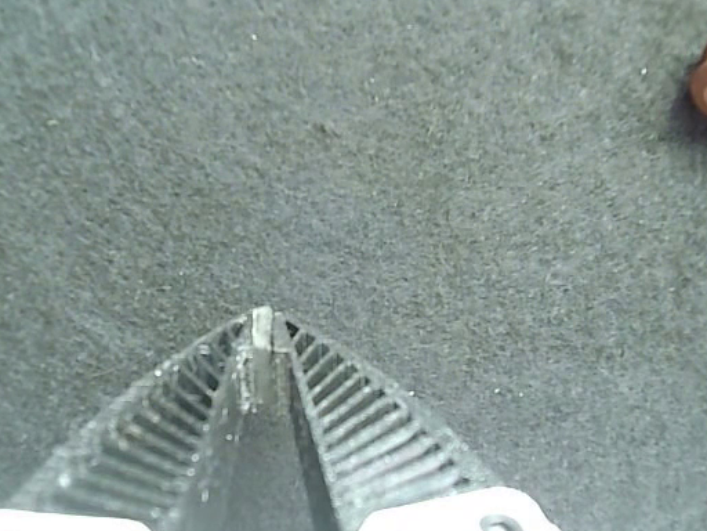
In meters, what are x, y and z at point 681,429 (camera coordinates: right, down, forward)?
(0.068, 0.034, 0.135)

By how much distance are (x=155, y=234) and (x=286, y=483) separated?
54 mm

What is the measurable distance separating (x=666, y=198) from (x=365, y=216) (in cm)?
6.2

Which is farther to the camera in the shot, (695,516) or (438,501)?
(695,516)

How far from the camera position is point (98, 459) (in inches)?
3.32

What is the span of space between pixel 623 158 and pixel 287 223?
0.069 metres

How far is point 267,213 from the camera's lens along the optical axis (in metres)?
0.118

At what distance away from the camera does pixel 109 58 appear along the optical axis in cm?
11.2

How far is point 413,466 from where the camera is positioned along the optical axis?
0.286ft

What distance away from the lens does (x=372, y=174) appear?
12.1cm

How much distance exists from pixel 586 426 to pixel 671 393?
0.019 metres

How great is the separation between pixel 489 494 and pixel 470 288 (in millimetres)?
51

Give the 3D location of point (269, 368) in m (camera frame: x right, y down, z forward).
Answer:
(-0.015, 0.019, 0.114)

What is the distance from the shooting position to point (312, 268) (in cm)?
12.1

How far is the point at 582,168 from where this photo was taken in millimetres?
128

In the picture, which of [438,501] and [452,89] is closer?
[438,501]

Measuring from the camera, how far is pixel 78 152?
0.112 m

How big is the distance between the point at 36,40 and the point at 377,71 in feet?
0.207

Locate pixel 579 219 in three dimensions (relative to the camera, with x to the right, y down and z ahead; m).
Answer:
(0.045, -0.009, 0.129)

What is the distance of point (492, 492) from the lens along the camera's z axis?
82mm

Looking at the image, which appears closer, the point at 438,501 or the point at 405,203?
the point at 438,501
